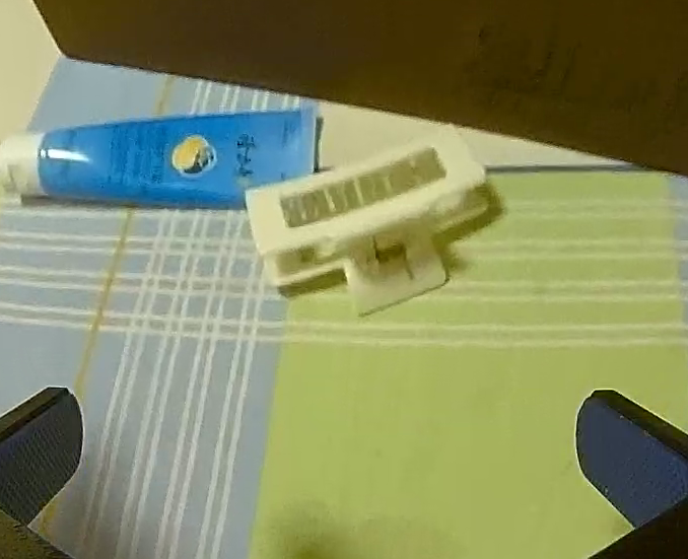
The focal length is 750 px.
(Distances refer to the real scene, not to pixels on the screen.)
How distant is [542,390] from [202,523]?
124 mm

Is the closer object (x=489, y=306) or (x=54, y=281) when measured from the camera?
(x=489, y=306)

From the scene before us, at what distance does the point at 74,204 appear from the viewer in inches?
12.68

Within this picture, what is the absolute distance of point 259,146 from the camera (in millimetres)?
312

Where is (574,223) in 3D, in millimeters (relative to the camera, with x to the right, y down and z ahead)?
(89, -21, 283)

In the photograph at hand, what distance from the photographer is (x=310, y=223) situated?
26.8cm

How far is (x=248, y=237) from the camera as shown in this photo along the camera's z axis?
0.301m

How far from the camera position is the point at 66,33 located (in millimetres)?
345

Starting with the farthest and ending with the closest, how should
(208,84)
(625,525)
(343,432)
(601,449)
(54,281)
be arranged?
(208,84)
(54,281)
(343,432)
(625,525)
(601,449)

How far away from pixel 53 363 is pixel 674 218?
250mm

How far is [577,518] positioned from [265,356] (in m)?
0.124

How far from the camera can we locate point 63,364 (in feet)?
0.927

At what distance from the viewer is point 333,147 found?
0.315 meters

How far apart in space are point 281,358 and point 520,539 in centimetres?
10.6

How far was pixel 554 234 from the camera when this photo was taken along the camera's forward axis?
0.926 ft

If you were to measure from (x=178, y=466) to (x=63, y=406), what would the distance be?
14.3cm

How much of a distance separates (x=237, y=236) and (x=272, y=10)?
9.1cm

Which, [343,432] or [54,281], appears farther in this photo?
[54,281]

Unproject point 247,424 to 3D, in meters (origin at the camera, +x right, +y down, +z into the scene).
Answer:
(-0.034, 0.051, 0.262)

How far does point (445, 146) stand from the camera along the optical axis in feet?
0.914

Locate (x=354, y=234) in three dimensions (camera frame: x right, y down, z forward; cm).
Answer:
(0.4, -1.5, 26.2)

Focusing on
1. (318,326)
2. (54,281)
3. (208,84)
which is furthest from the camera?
(208,84)

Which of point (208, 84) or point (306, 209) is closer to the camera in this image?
point (306, 209)
